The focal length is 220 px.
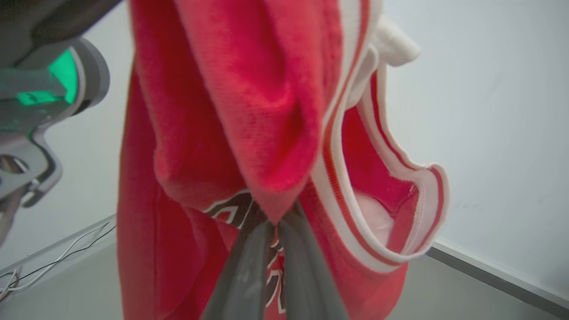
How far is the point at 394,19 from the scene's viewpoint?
0.429m

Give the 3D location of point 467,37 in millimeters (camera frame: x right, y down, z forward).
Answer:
(324, -251, 363)

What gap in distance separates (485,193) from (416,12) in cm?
39.5

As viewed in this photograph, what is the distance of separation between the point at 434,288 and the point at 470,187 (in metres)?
0.280

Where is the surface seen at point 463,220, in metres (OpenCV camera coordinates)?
(0.424, 0.100, 0.499)

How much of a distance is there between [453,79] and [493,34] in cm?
8.8

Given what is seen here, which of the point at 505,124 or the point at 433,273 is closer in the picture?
the point at 505,124

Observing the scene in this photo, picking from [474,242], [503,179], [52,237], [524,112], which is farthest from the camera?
[52,237]

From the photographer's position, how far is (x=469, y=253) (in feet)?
1.706

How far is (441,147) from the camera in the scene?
0.470 m

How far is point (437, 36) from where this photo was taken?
15.51 inches

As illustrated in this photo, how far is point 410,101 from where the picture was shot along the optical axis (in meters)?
0.477

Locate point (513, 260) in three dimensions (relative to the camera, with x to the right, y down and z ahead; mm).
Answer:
(510, 185, 454)

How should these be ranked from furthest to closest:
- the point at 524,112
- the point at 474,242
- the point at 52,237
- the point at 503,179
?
the point at 52,237, the point at 474,242, the point at 503,179, the point at 524,112

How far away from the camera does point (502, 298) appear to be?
1.618ft

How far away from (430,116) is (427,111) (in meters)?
0.013

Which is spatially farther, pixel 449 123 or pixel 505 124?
pixel 449 123

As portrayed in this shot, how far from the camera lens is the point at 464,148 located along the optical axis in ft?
1.442

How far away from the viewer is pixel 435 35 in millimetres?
395

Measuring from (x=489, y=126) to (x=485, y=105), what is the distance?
0.041 metres

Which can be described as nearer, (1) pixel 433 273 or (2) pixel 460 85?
(2) pixel 460 85

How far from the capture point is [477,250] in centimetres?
50.3

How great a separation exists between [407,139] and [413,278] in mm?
375
